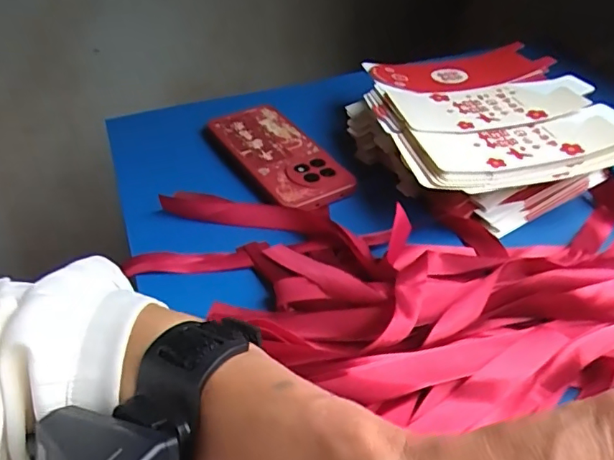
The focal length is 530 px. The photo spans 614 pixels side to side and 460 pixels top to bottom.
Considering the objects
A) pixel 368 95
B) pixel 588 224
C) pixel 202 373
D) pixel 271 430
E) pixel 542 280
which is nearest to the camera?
pixel 271 430

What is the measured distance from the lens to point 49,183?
2.676 feet

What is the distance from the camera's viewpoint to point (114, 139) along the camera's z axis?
0.558 metres

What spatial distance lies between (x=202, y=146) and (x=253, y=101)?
0.071m

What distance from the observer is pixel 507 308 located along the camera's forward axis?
33.0 cm

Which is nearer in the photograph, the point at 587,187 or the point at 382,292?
the point at 382,292

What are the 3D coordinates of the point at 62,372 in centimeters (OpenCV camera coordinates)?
(-10.4, 6.1, 22.7)

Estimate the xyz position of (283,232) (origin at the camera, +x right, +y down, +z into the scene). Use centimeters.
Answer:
(-1.9, 0.2, 42.3)

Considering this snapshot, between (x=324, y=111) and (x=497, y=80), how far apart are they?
0.174 m

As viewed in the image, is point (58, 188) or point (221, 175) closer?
point (221, 175)

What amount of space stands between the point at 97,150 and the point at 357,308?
0.583 m

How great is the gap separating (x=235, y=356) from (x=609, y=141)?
1.196ft

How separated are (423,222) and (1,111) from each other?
654mm

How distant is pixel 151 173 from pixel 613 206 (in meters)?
0.451

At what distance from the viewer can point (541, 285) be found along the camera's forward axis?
1.076 ft

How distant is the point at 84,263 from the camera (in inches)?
10.97

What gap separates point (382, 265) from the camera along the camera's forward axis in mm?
372

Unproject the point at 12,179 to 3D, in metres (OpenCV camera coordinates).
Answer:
(-0.454, -0.078, 0.817)

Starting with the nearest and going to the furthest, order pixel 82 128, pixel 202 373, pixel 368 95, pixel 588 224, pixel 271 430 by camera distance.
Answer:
pixel 271 430, pixel 202 373, pixel 588 224, pixel 368 95, pixel 82 128

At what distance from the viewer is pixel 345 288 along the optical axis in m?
0.338

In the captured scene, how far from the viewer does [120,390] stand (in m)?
0.228

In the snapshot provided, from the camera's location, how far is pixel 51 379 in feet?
0.736

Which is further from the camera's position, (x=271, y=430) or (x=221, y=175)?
(x=221, y=175)
